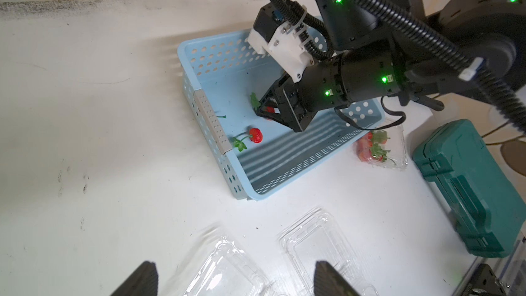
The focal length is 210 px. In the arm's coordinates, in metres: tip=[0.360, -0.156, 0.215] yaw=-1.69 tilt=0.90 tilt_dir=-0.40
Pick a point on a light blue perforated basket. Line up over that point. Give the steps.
Light blue perforated basket: at (225, 72)
Where the gripper would land: (184, 253)
Offset right in the picture ≈ 0.044 m
Offset up in the picture ≈ 0.272 m
Picture right, in the arm's axes = (cos(yaw), sin(yaw)) = (cos(-1.69), sin(-1.69)) = (-0.119, -0.993)
Picture up, in the arm's axes = (-sin(yaw), cos(yaw)) = (0.993, -0.119)
Move = offset right × picture right + offset up × picture up = 0.044 × (-0.119, -0.993) + 0.272 × (0.993, -0.119) = (0.265, -0.076) m
New position = tip + move = (0.360, -0.156) + (0.265, -0.076) = (0.625, -0.232) m
Distance to move = √(0.265² + (-0.076)²) = 0.276 m
Already lined up (within 0.02 m)? 0.276 ≥ 0.02, so no
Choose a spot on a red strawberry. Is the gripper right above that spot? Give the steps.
Red strawberry: at (254, 133)
Where the gripper would land: (184, 253)
Offset right in the picture ≈ 0.097 m
Offset up in the picture ≈ 0.170 m
Picture right, in the arm's axes = (cos(yaw), sin(yaw)) = (cos(-1.69), sin(-1.69)) = (-0.119, -0.993)
Picture up, in the arm's axes = (-sin(yaw), cos(yaw)) = (0.993, -0.119)
Move = offset right × picture right + offset up × picture up = 0.097 × (-0.119, -0.993) + 0.170 × (0.993, -0.119) = (0.157, -0.117) m
New position = tip + move = (0.360, -0.156) + (0.157, -0.117) = (0.517, -0.273) m
Distance to move = √(0.157² + (-0.117)²) = 0.196 m
Lined up (within 0.02 m)? 0.196 ≥ 0.02, so no
